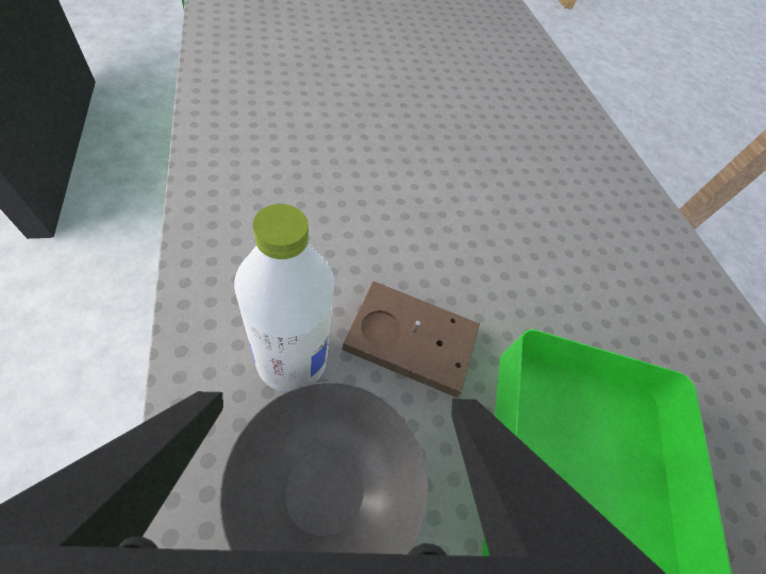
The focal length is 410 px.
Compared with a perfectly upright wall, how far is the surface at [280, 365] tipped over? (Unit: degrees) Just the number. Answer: 0
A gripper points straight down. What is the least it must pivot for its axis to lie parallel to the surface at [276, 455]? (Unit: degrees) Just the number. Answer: 50
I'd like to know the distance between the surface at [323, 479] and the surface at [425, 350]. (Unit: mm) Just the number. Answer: 144
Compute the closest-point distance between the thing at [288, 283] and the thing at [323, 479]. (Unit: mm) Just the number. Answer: 16
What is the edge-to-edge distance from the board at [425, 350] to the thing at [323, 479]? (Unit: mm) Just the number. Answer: 57
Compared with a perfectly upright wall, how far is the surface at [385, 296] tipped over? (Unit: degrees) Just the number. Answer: 90
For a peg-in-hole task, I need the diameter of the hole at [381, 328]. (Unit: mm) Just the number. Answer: 39
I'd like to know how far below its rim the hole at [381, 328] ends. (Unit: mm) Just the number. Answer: 5
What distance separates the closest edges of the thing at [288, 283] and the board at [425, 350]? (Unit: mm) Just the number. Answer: 15
